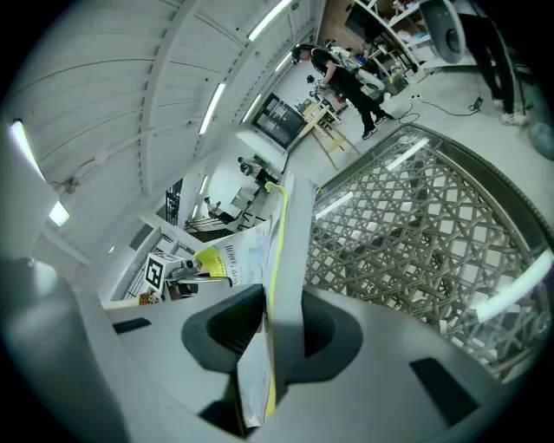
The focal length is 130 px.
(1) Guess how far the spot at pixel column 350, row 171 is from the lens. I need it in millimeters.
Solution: 411 millimeters
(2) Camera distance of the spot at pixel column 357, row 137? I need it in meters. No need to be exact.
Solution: 1.72 meters
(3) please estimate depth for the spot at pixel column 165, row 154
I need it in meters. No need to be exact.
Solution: 2.29 meters
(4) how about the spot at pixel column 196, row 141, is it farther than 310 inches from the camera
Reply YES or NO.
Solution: NO
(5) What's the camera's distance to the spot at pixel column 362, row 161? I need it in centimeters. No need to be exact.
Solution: 38 centimeters
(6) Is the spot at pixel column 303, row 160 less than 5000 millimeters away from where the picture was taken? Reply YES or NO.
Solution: YES
